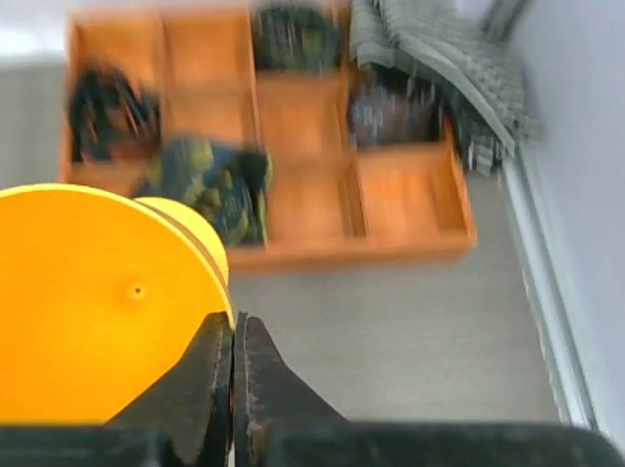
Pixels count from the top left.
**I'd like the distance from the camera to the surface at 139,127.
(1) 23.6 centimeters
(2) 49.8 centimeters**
2

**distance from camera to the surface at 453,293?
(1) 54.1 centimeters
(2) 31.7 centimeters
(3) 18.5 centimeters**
1

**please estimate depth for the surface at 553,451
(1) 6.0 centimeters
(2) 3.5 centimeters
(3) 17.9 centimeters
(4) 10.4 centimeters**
2

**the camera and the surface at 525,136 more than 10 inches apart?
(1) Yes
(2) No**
1

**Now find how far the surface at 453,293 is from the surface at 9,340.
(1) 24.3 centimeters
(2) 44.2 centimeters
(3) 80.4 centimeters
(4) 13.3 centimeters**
2

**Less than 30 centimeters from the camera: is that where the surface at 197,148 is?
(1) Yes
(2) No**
2

